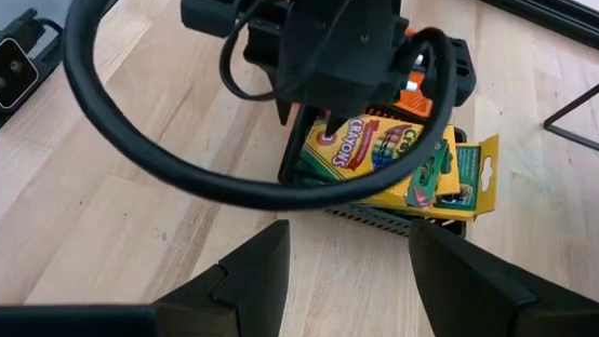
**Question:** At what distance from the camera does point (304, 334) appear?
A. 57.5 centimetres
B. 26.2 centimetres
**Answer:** B

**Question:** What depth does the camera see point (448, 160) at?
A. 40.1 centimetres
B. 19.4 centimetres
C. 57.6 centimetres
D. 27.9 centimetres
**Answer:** D

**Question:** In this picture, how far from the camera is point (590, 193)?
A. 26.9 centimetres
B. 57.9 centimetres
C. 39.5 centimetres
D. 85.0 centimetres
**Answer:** C

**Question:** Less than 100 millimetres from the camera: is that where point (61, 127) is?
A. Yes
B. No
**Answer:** B

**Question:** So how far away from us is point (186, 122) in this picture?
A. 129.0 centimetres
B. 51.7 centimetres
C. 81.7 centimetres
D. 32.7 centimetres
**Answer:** D

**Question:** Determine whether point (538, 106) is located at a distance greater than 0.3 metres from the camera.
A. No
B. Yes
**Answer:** B

